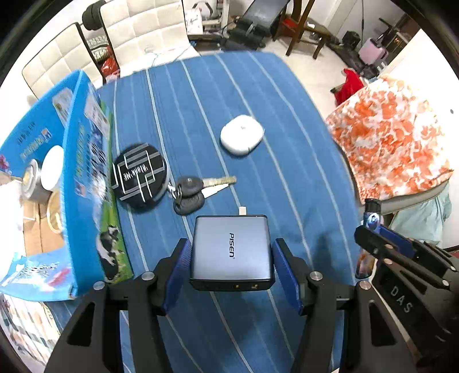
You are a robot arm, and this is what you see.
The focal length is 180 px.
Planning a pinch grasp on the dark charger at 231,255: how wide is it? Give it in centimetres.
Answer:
5.2cm.
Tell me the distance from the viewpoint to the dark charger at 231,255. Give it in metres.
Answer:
0.106m.
